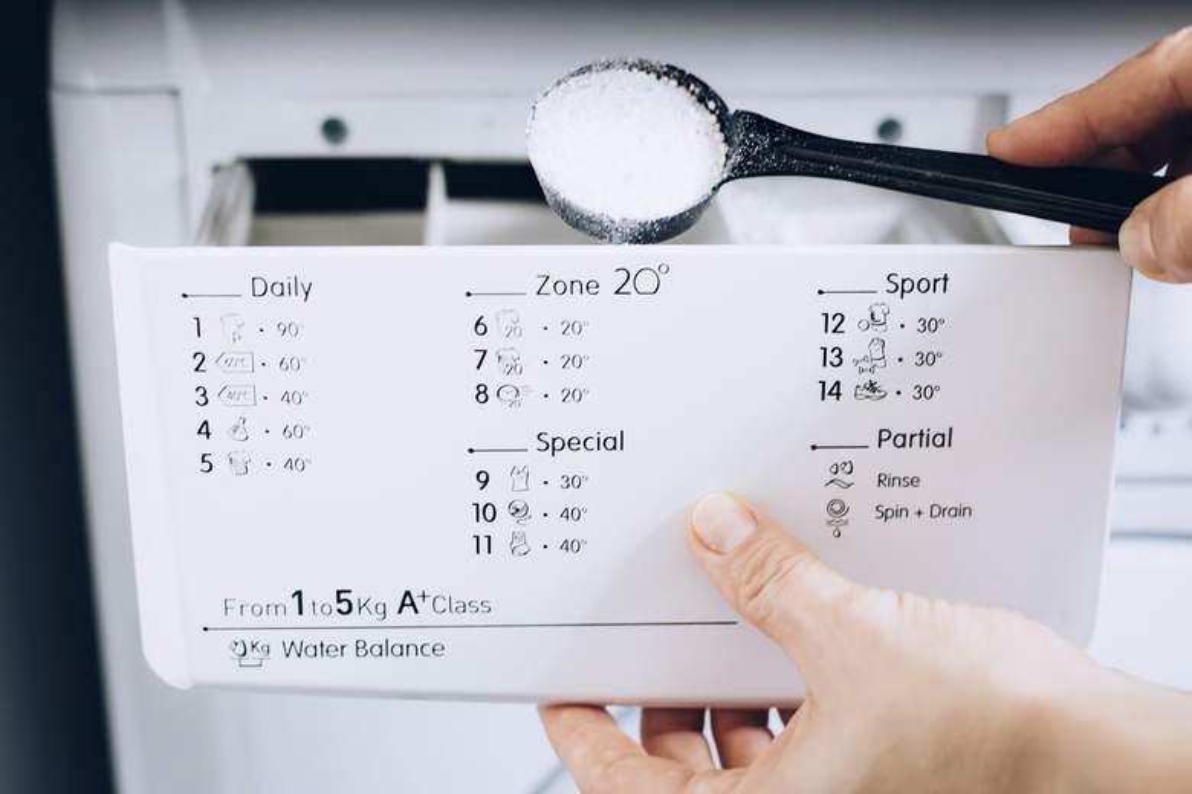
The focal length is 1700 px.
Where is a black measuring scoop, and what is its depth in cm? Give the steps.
Location: (862, 168)
Endpoints: (532, 122), (1160, 187)
Size in the image = sqrt((1160 - 532)^2 + (187 - 122)^2) = 631 px
True size: about 14.3 cm
Depth = focal length * true size / size in the image = 1700 * 14.3 / 631 = 38.5 cm
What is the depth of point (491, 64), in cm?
43.6
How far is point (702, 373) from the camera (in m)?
0.38
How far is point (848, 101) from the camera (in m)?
0.45
